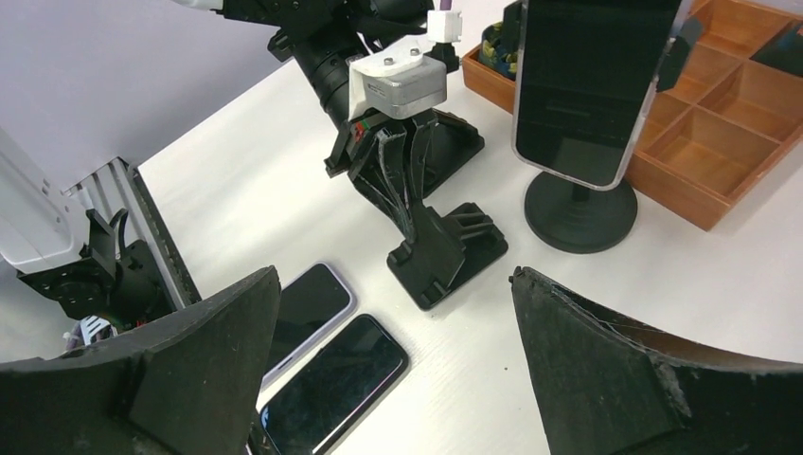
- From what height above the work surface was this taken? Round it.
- 40 cm
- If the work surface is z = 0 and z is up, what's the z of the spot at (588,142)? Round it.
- 20 cm
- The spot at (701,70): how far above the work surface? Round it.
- 2 cm
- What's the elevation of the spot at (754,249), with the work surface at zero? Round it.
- 0 cm
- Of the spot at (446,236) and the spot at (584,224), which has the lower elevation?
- The spot at (584,224)
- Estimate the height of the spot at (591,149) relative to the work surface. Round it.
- 19 cm
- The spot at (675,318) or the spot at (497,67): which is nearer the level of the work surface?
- The spot at (675,318)
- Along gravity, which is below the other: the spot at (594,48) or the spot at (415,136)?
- The spot at (415,136)
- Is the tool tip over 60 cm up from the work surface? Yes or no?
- No
